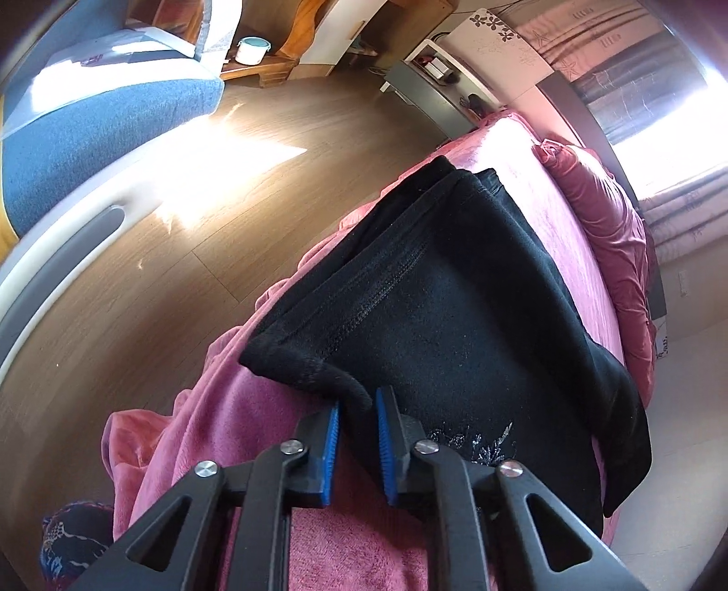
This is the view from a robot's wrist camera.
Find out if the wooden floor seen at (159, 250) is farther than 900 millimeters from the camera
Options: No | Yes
No
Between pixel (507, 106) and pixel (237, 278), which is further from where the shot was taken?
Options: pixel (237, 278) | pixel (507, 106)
pixel (507, 106)
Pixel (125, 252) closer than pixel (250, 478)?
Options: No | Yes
No
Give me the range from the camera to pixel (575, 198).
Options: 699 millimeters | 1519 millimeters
699 millimeters
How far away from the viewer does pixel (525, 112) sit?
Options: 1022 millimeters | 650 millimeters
1022 millimeters
